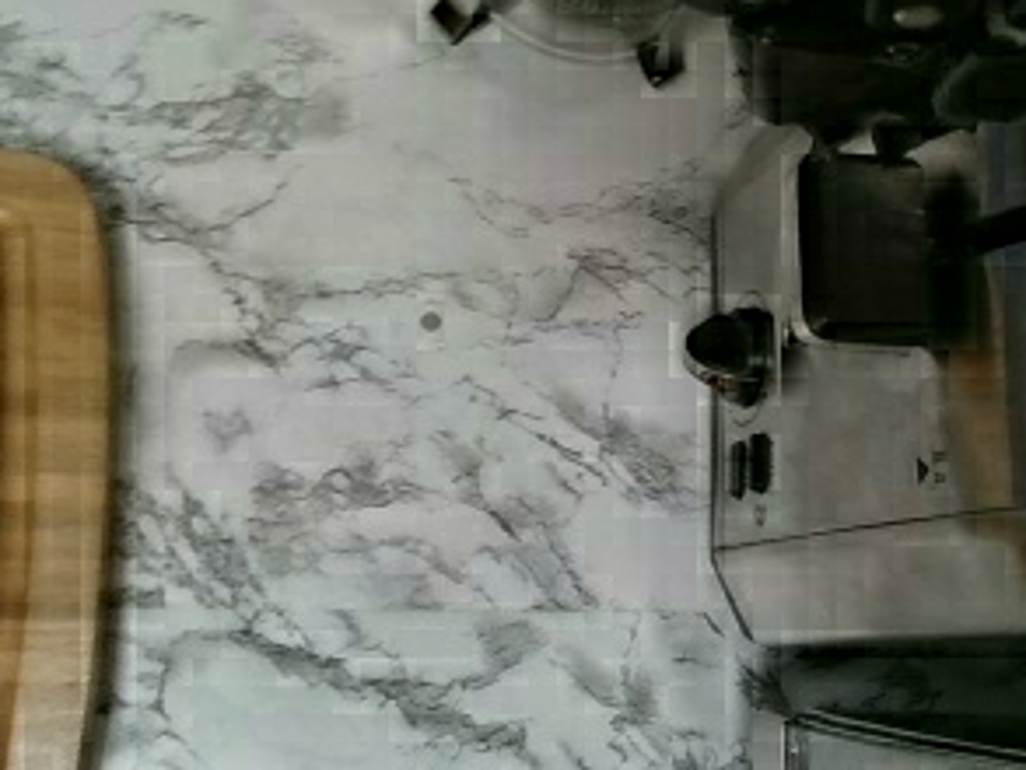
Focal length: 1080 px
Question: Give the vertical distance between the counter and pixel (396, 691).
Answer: About 0.0 centimetres

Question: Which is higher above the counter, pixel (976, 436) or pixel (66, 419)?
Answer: Pixel (976, 436)

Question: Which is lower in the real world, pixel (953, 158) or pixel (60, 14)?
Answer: Pixel (60, 14)

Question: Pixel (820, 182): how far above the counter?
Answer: About 15.2 centimetres

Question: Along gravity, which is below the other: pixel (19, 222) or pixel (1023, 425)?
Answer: Pixel (19, 222)

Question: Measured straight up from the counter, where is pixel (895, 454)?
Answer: About 13.0 centimetres

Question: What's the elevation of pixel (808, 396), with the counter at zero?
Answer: About 8.9 centimetres

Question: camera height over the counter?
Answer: About 32.9 centimetres

